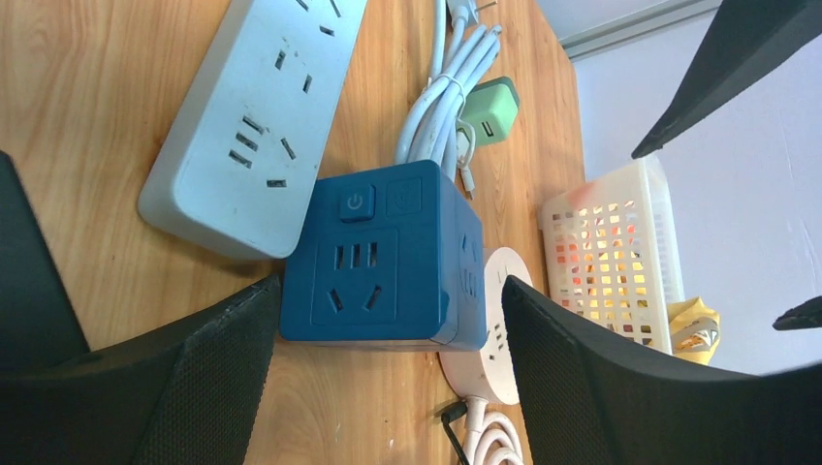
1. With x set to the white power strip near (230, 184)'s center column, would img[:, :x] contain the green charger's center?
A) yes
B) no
B) no
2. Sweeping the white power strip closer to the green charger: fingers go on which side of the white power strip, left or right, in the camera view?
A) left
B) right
A) left
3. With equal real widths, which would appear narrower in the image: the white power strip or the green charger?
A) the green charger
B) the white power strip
A) the green charger
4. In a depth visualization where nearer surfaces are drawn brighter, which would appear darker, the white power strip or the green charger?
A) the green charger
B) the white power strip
A) the green charger
